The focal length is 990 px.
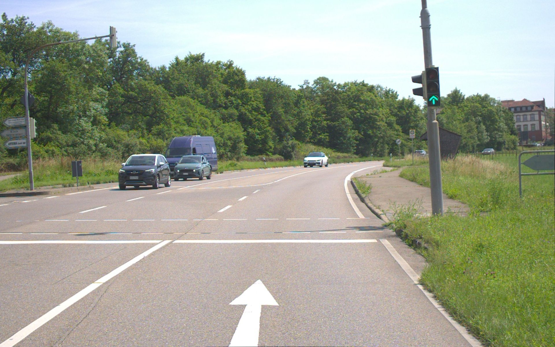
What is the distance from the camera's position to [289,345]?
312 inches

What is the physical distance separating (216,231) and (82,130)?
2396 inches

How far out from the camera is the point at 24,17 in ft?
252

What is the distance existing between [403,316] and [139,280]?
3.70 m

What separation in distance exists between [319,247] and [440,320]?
6667mm

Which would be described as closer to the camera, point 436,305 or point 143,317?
point 143,317

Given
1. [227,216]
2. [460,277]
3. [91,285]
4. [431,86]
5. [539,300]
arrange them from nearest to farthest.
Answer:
[539,300] < [460,277] < [91,285] < [431,86] < [227,216]

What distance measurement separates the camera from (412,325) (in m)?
8.88

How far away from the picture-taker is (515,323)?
7.98 m

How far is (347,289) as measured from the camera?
11.2 meters

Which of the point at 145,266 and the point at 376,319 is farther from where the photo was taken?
the point at 145,266

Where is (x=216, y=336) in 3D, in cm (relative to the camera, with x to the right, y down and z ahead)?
(-49, 139, 834)

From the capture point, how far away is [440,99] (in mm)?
20525

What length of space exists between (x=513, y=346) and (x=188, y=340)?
2.61 m

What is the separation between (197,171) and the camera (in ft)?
189

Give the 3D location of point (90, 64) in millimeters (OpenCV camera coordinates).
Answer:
(-14655, -8328, 78376)

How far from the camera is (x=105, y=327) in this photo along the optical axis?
344 inches

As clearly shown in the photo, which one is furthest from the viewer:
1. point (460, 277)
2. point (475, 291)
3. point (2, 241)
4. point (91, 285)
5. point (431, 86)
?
point (431, 86)

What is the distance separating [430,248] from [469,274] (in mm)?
3781

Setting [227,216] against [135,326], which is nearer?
[135,326]

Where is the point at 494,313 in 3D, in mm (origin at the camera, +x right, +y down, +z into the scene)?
(1895, 1231, 8578)

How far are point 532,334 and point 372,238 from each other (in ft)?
33.0

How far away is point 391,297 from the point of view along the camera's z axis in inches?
416
